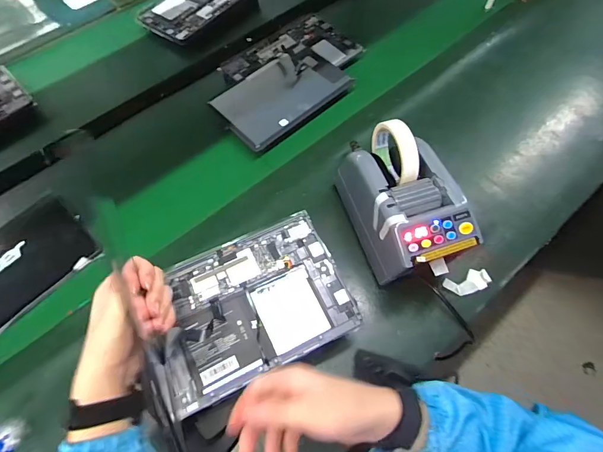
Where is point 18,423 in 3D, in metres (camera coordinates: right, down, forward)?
(-0.374, 0.262, 0.482)

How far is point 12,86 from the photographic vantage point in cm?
75.7

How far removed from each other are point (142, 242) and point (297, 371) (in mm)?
388

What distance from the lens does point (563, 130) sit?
2.225 feet

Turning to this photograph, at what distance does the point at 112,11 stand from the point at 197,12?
0.814 ft

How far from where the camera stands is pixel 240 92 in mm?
713

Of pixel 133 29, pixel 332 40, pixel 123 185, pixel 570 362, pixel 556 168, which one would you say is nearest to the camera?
pixel 556 168

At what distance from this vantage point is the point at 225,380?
0.424 metres

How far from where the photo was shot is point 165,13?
85.9 cm

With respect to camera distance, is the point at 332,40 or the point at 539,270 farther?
the point at 539,270

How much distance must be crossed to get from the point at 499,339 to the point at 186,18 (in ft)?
4.284

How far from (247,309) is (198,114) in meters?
0.477

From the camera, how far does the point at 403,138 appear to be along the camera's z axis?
1.515 ft

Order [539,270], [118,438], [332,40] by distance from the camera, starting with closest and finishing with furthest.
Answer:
[118,438], [332,40], [539,270]

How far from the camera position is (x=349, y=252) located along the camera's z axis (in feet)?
1.925

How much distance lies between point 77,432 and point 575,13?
4.165 feet

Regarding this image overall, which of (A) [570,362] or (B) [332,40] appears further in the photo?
(A) [570,362]

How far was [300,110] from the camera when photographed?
2.238 ft

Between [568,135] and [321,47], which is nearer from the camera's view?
[568,135]

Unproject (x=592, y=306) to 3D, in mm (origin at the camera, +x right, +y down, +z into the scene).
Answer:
(995, 275, 1244)

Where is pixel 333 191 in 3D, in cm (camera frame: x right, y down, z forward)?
(5.5, -5.8, 61.7)

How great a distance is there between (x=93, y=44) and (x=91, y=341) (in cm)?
78.2

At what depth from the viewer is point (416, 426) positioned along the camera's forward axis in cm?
34.1
